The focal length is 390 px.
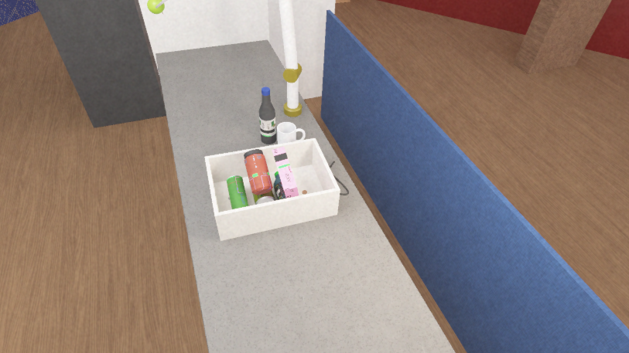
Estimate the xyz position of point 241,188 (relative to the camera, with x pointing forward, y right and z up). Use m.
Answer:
(1.260, -0.237, -0.037)

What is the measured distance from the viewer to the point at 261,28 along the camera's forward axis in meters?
2.091

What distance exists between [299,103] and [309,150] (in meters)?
0.351

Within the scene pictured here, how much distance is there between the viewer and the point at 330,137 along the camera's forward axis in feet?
8.294

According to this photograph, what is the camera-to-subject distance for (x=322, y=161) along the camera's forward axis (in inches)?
51.34

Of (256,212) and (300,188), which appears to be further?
(300,188)

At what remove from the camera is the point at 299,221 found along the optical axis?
1252 mm

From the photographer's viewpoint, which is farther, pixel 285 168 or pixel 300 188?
pixel 300 188

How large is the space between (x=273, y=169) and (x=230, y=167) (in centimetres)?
15.4

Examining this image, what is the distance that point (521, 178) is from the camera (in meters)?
2.321

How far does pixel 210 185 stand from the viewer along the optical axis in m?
1.198

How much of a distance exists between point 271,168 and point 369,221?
39.9cm

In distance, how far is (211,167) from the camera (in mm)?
1314

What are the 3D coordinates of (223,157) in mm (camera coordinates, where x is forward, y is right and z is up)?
(1300, -301, 64)

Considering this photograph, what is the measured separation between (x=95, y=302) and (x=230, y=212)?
0.997 metres

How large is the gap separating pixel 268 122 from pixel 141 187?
1.091 meters

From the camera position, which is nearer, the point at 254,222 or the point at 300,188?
the point at 254,222

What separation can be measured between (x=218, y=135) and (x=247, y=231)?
510mm

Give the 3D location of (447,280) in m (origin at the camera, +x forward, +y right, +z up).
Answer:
(1.600, 0.550, -0.429)

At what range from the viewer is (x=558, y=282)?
1.056m

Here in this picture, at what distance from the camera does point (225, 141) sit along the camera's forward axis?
1.529 meters
